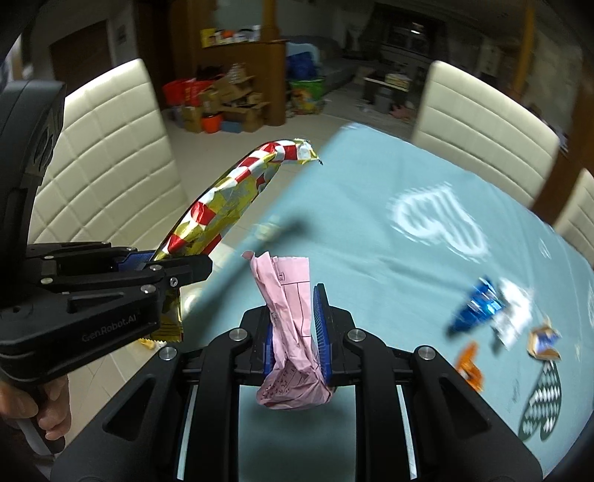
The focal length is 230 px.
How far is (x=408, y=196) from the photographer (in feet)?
0.959

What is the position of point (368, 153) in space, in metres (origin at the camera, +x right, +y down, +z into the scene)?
(0.121, -0.143, 0.356)

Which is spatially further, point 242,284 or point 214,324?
point 242,284

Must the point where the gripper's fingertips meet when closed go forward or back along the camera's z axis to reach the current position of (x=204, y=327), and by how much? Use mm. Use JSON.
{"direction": "forward", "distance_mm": 50}

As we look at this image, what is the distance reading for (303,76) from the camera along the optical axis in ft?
6.644

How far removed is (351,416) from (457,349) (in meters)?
0.121

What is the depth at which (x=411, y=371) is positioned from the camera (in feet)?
0.201

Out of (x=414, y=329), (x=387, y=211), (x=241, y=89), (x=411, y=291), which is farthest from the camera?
(x=241, y=89)

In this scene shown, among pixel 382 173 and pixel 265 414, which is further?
pixel 382 173

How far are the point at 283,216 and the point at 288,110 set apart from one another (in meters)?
2.359

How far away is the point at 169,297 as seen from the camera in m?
0.118

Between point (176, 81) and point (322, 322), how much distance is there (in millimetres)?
2682

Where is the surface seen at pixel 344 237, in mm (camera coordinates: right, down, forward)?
(51, -1, 242)

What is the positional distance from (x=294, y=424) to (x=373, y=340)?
4.93 inches

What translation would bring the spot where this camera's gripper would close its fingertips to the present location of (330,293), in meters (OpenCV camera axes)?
(0.030, 0.014, 0.074)

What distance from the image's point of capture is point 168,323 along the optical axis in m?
0.115

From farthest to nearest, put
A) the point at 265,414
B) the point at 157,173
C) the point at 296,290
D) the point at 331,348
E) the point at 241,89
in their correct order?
the point at 241,89, the point at 157,173, the point at 265,414, the point at 296,290, the point at 331,348

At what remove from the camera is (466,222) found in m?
0.269

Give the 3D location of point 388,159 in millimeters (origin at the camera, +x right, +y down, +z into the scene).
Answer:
(155, -133, 349)

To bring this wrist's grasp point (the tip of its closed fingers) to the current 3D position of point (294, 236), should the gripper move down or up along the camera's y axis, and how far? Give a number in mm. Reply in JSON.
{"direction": "up", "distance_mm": 38}

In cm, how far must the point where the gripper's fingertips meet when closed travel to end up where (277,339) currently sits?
4.7

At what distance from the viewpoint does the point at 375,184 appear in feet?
0.998

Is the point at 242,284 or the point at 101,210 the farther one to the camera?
the point at 101,210

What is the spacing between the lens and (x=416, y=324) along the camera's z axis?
0.183 metres

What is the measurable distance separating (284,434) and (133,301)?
0.148m

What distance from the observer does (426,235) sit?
9.80 inches

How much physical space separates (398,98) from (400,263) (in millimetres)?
3096
